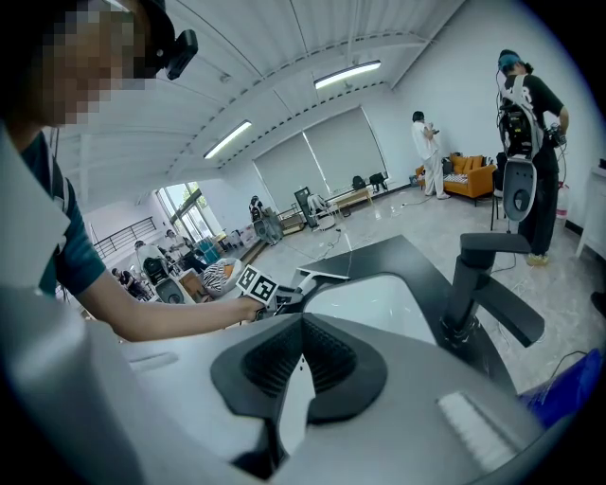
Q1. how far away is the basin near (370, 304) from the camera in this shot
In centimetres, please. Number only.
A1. 36.6

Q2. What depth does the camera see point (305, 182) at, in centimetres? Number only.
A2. 431.6

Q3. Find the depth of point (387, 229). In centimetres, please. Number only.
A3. 215.9

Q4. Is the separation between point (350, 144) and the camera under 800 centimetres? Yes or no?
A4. yes

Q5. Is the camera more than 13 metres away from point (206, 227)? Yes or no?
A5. no

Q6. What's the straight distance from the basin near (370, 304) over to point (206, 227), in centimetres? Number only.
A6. 729.4

